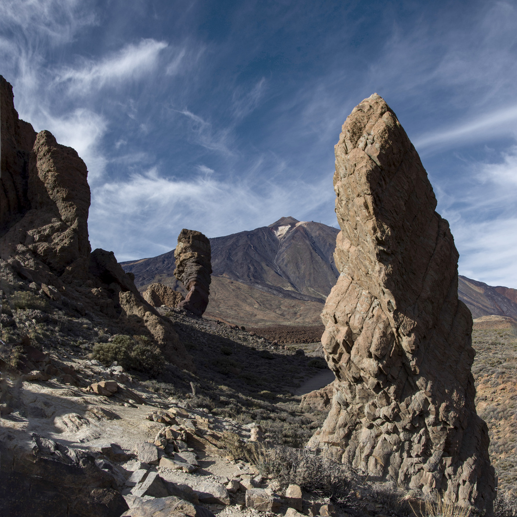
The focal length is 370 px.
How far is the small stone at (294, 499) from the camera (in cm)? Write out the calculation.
Opposite edges: (295, 484), (295, 509)
Real size ≈ 29.3 cm
Size in pixels = 509 − 484 = 25 px
Depth = focal length × real size ÷ size in pixels = 370 × 29.3 ÷ 25 = 433.6 cm
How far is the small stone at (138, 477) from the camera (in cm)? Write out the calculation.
Opposite edges: (124, 483), (147, 472)
Real size ≈ 28.9 cm
Size in pixels = √((147 − 124)² + (483 − 472)²) = 25 px
Depth = focal length × real size ÷ size in pixels = 370 × 28.9 ÷ 25 = 427.7 cm
